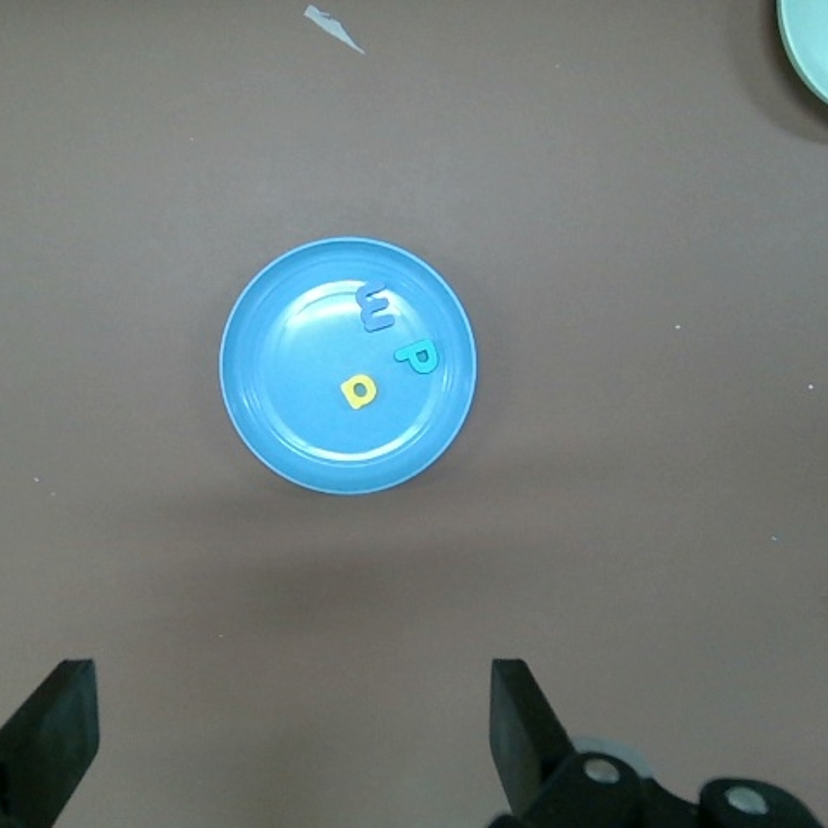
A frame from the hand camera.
- In the gripper's own frame, what is the left/right and up/down move toward the blue plate at <345, 366>, in meters? No need to be exact. Just the number. Positive means right and down.
= [0.02, -0.07]
- Moving forward 0.9 m along where it's aimed, does the hand stay short of the blue plate at <345, 366>? True or false?
= false
